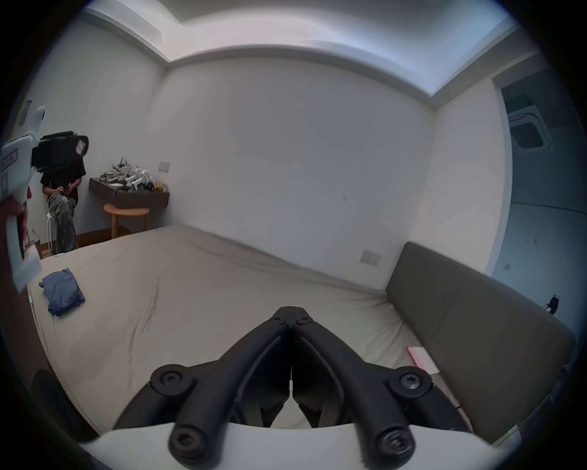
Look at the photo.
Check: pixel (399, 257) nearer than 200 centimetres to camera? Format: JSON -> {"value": true}
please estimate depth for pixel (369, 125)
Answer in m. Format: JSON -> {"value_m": 1.181}
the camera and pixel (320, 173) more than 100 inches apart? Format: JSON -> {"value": false}
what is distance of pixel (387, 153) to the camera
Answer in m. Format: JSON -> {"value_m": 1.210}
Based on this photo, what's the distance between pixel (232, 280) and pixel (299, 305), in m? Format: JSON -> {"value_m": 0.391}
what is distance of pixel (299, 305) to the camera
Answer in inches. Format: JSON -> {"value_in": 34.4}
